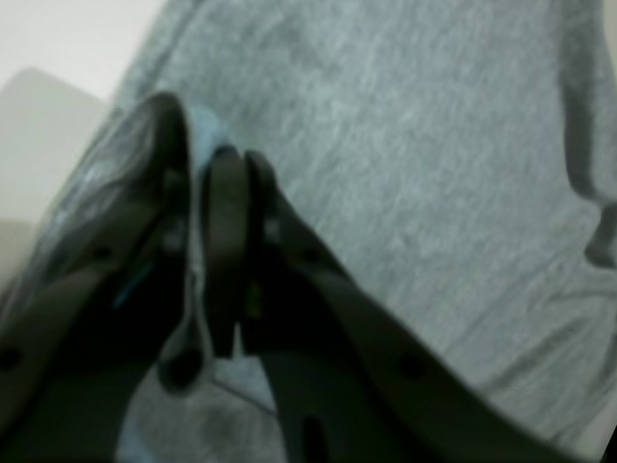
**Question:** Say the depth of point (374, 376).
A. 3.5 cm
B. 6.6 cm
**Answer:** B

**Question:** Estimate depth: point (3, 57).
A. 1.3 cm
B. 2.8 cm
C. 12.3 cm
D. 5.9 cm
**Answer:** C

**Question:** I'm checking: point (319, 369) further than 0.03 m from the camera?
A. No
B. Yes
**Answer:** B

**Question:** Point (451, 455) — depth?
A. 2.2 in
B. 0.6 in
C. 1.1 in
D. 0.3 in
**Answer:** A

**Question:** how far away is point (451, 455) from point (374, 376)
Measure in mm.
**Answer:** 13 mm

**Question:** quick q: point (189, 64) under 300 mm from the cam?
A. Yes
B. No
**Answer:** A

